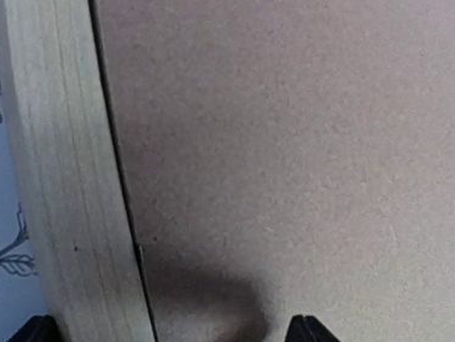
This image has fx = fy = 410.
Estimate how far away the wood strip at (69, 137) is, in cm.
10.0
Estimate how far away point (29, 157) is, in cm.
9.0
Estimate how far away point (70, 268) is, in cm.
9.2
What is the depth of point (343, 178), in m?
0.139
